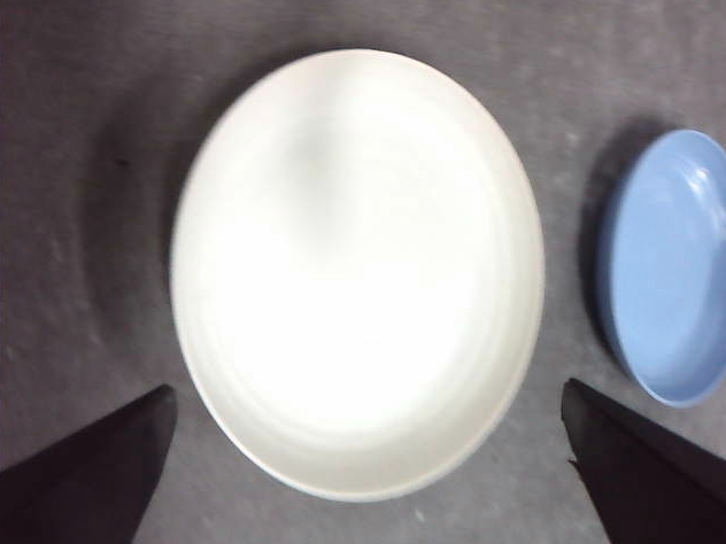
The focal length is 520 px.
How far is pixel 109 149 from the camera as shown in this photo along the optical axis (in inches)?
8.13

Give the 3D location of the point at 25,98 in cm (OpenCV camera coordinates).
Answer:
(-12.2, -6.3, 19.2)

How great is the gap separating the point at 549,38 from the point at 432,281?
18.1 cm

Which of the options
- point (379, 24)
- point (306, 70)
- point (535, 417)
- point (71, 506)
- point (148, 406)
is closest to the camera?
point (71, 506)

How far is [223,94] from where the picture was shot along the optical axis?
0.23 meters

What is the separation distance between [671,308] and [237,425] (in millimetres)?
349

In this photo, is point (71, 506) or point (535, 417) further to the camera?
point (535, 417)

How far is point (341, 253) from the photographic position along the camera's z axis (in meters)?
0.26

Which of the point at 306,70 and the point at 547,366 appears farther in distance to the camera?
the point at 547,366

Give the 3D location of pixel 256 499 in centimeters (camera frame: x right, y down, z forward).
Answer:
(-4.8, 10.3, 23.9)

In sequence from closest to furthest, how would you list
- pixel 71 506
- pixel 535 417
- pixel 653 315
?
pixel 71 506, pixel 535 417, pixel 653 315

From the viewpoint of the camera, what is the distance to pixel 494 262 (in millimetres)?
309

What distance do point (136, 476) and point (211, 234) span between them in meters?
0.13

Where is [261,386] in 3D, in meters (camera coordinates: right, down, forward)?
(-0.045, 0.051, 0.232)

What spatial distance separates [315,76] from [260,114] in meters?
0.03

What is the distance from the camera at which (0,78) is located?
0.616 ft

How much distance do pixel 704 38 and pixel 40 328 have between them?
0.52 metres

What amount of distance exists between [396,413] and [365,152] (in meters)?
0.14

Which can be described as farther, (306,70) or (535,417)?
(535,417)

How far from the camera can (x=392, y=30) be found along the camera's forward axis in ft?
0.90

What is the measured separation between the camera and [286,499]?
246 millimetres

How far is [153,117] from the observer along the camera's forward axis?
0.704 ft

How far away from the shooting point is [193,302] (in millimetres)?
210
